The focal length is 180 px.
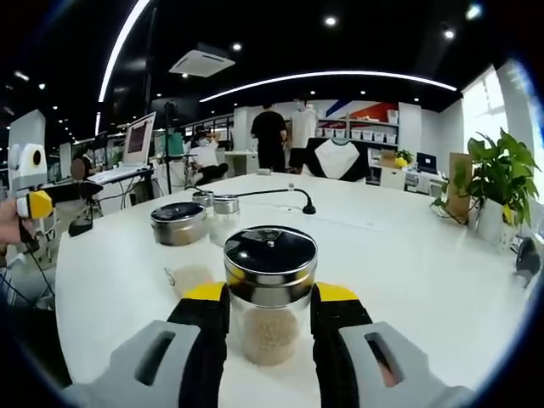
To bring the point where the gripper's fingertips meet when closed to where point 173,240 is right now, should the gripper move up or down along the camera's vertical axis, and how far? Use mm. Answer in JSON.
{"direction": "up", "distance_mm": 26}

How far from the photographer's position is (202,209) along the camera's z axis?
0.15 meters

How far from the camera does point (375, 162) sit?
256.4 centimetres

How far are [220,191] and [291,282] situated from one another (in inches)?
25.52

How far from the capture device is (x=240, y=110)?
5.40 m

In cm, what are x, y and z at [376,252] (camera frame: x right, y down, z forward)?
(19.6, 8.9, 28.1)

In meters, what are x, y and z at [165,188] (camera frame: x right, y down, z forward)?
(-1.205, -0.186, 1.809)

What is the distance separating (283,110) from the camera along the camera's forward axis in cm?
497.4

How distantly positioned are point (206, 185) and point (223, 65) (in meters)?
2.96

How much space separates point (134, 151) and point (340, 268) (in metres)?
0.92

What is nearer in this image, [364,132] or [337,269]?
[337,269]

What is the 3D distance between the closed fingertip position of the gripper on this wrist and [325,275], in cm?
13.7

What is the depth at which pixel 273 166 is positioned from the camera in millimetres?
2516

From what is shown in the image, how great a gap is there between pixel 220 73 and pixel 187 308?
4428mm

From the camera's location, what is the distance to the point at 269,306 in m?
0.08

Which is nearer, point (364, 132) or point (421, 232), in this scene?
point (421, 232)

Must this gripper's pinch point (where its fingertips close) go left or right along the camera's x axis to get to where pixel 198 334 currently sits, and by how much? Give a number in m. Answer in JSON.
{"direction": "left", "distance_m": 0.038}

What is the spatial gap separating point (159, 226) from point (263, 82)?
14.245 feet

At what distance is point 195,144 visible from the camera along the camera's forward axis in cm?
248.3

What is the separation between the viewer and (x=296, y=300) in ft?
0.27

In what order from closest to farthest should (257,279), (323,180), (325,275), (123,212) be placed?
(257,279)
(325,275)
(123,212)
(323,180)

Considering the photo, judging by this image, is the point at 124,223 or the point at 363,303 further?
the point at 124,223

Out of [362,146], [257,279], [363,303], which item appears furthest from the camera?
[362,146]

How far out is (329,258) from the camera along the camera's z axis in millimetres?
276

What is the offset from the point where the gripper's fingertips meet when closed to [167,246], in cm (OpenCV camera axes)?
(-9.7, -2.0, 0.2)

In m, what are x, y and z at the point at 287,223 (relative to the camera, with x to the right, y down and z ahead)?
(0.040, 0.045, 0.410)

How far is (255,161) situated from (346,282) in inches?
131.10
